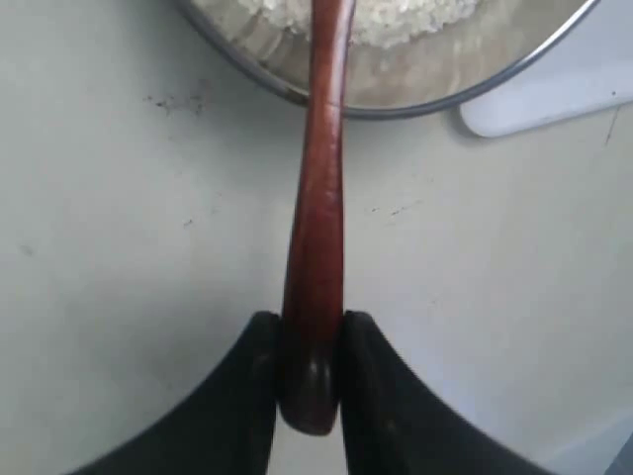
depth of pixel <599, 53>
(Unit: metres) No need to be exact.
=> ~0.24 m
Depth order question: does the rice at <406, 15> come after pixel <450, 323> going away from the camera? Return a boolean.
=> False
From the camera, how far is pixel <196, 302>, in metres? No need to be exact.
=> ~0.22 m
